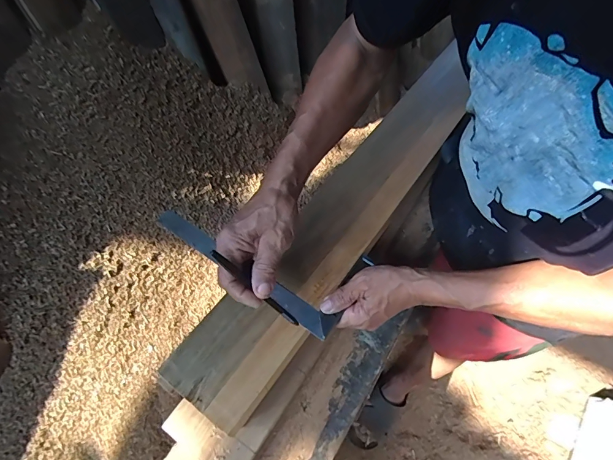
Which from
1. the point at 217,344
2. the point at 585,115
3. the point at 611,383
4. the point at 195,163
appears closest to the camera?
the point at 585,115

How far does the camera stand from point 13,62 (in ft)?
2.25

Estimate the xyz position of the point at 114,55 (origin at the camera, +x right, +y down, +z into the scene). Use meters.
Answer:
(-0.410, -0.374, 0.785)

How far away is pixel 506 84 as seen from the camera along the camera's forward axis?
28.6 centimetres

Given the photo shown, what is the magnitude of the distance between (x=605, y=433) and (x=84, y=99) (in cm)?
149.8

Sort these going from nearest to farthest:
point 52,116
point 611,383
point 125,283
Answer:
point 52,116 → point 125,283 → point 611,383

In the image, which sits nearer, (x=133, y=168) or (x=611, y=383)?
(x=133, y=168)

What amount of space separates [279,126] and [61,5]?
61.8 cm

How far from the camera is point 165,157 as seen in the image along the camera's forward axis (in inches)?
33.11

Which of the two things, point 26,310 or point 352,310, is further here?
point 26,310

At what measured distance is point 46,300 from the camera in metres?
0.73

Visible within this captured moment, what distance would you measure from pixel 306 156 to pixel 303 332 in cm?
21.1

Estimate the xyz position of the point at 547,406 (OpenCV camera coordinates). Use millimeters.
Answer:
(712, 524, 1085)

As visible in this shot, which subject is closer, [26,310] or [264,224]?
[264,224]

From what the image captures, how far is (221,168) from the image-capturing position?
0.96 m

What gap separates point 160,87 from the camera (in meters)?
0.86

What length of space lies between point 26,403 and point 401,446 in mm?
934

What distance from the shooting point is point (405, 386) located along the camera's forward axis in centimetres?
103.2

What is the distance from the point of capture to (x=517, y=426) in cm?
106.5

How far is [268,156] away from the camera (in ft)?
3.70

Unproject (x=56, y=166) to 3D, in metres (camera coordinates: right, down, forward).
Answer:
(-0.487, -0.124, 0.714)

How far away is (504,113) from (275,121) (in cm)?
93.0

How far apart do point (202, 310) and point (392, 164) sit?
562mm
